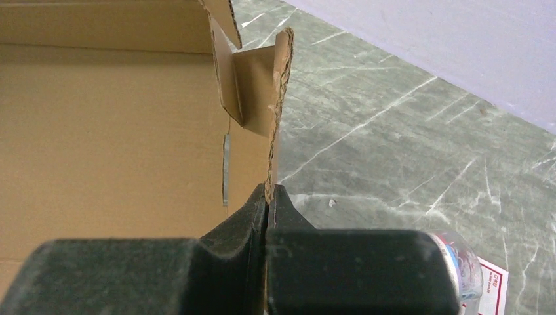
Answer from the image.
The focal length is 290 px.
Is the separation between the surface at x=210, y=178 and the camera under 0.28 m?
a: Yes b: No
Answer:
a
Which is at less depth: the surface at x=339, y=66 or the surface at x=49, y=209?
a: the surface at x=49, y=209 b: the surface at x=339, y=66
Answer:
a
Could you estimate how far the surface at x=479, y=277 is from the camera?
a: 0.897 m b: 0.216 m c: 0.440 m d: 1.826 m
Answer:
b
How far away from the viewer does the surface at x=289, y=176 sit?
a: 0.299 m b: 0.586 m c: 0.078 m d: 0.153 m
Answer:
a
